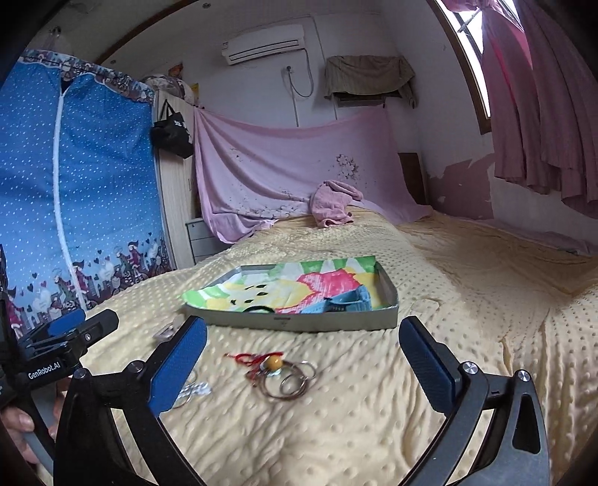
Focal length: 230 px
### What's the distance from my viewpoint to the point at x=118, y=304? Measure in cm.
That's 36.9 centimeters.

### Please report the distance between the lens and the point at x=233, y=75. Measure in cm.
168.4 centimeters from the camera.

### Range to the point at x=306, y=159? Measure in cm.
The depth is 175.1 centimeters.

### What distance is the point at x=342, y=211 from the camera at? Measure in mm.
I'd estimate 1274 millimeters.

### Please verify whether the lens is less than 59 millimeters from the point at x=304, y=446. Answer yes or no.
No.

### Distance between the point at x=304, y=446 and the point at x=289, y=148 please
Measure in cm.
It comes to 190.7 centimeters.

